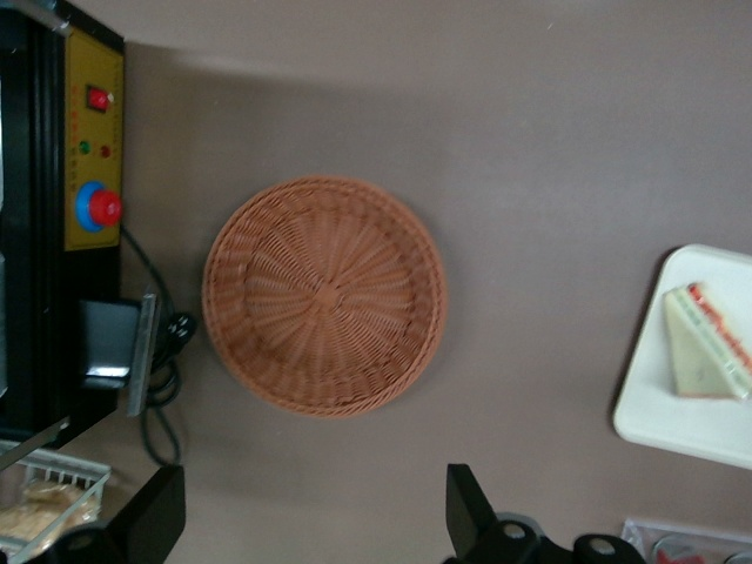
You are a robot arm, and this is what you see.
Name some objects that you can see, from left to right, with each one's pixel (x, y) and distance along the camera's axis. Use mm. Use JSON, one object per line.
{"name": "packaged bread", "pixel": [44, 502], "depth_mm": 614}
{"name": "white plastic basket", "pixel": [91, 477], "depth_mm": 635}
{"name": "round wicker basket", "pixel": [323, 296], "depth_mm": 580}
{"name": "white plate", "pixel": [649, 410], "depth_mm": 596}
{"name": "sandwich", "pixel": [709, 360], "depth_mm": 562}

